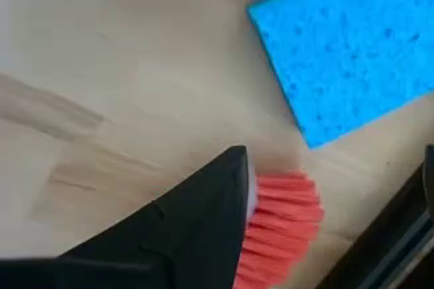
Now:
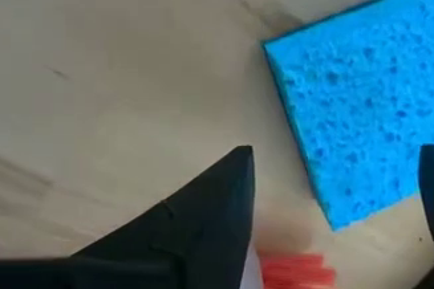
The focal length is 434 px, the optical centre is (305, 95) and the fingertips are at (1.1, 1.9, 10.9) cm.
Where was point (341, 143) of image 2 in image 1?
[309, 79]
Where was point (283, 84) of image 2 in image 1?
[262, 36]
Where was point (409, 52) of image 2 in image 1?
[355, 9]
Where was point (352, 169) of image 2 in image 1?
[319, 99]
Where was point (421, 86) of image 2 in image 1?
[368, 35]
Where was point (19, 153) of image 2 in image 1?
[79, 95]
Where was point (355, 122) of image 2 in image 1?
[319, 63]
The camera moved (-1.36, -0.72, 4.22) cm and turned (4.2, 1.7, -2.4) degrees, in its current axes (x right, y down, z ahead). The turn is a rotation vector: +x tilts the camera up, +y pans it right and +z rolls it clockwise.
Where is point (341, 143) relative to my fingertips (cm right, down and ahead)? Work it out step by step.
Same point in image 1: (309, 79)
Lens distortion: small
Corrected for the turn = (309, 79) rotated by (-4.2, -1.7, 2.4) degrees = (296, 111)
Parallax in x = 296 - 341 = -45 px
Pixels from centre = 296 - 305 = -9 px
Depth = (focal length * move right - pixels from centre * move ahead) / parallax = (434 * (-1.36) - (-9) * 4.22) / (-45) = (-590.24 - (-37.98)) / (-45) = -552.26 / (-45) = 12.3 cm
Right of the camera = (x - centre x) * depth / focal length = (341 - 305) * 12.3 / 434 = 1.0 cm
Down from the camera = (y - centre y) * depth / focal length = (143 - 95) * 12.3 / 434 = 1.4 cm
From the fingertips = (right, down, depth) - fingertips = (1.0, 1.4, 12.3) - (1.1, 1.9, 10.9) = (-0.1, -0.5, 1.4) cm
If I closed now, would that point be between the fingertips? maybe
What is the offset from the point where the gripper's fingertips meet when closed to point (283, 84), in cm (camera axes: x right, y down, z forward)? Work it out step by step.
Same point in image 1: (262, 36)
Lens distortion: small
Corrected for the turn = (262, 36) rotated by (-4.2, -1.7, 2.4) degrees = (251, 66)
Parallax in x = 251 - 283 = -32 px
Pixels from centre = 251 - 305 = -54 px
Depth = (focal length * move right - pixels from centre * move ahead) / parallax = (434 * (-1.36) - (-54) * 4.22) / (-32) = (-590.24 - (-227.88)) / (-32) = -362.36 / (-32) = 11.3 cm
Right of the camera = (x - centre x) * depth / focal length = (283 - 305) * 11.3 / 434 = -0.6 cm
Down from the camera = (y - centre y) * depth / focal length = (84 - 95) * 11.3 / 434 = -0.3 cm
From the fingertips = (right, down, depth) - fingertips = (-0.6, -0.3, 11.3) - (1.1, 1.9, 10.9) = (-1.7, -2.2, 0.4) cm
If I closed now, would that point be between the fingertips? no
